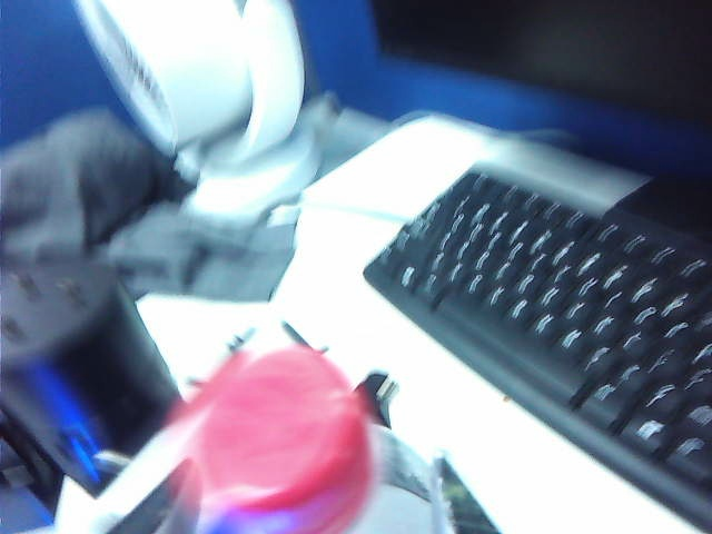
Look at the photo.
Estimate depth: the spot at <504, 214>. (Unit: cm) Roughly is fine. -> 39
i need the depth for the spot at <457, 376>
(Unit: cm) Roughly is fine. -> 34
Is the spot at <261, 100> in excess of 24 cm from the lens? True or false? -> true
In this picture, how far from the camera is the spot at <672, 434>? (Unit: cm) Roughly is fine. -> 26
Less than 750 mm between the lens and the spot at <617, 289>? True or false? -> true
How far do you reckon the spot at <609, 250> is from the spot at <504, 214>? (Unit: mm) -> 81
